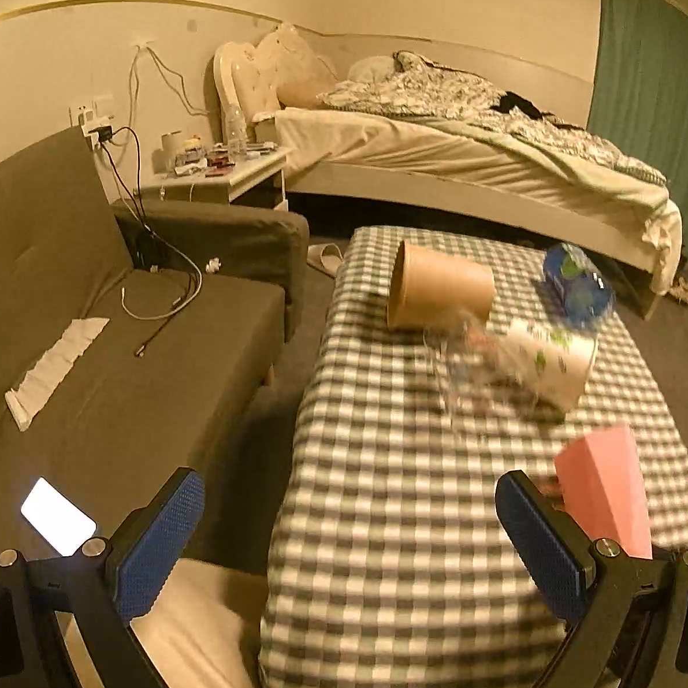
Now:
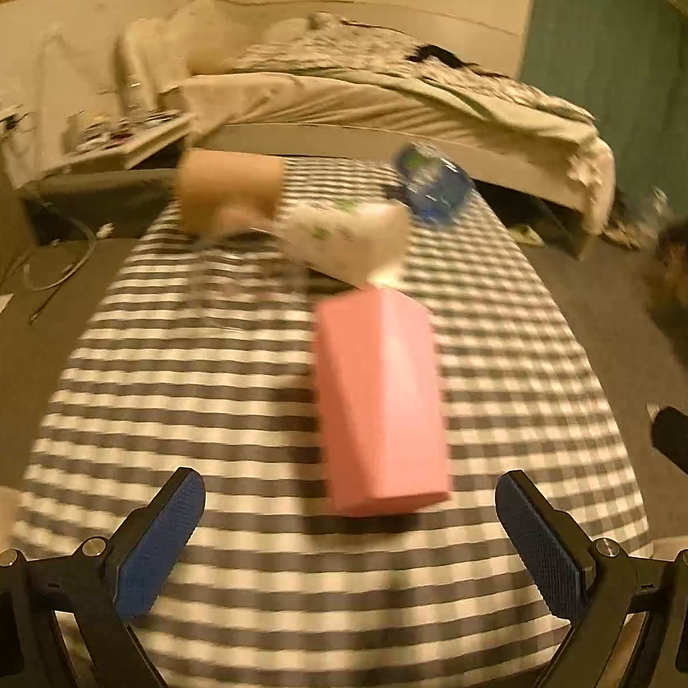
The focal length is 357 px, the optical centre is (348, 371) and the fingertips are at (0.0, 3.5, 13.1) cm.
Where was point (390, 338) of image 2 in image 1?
[633, 476]
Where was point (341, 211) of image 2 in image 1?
[554, 342]
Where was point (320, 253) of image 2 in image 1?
[539, 379]
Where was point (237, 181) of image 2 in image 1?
[459, 291]
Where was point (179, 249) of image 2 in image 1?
[383, 339]
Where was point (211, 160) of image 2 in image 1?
[430, 263]
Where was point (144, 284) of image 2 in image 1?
[362, 376]
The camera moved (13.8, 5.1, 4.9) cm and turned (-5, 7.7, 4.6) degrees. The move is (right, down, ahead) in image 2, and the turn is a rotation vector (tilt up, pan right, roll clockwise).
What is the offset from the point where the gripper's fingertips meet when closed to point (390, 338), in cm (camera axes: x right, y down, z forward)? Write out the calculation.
In image 1: (633, 476)
Lens distortion: too large to triangulate
Estimated depth: about 15.2 cm
Right of the camera = (x - centre x) * depth / focal length = (390 - 348) * 15.2 / 357 = 1.8 cm
Down from the camera = (y - centre y) * depth / focal length = (338 - 371) * 15.2 / 357 = -1.4 cm
Offset = (right, down, depth) - fingertips = (1.8, -1.4, 15.2) - (0.0, 3.5, 13.1) = (1.8, -4.9, 2.1) cm
Between the fingers? no
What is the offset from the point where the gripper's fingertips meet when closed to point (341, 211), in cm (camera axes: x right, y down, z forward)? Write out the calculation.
In image 1: (554, 342)
Lens distortion: too large to triangulate
Estimated depth: about 22.4 cm
Right of the camera: about -0.5 cm
Down from the camera: about -10.8 cm
Offset = (right, down, depth) - fingertips = (-0.5, -10.8, 22.4) - (0.0, 3.5, 13.1) = (-0.5, -14.3, 9.3) cm
Between the fingers? no
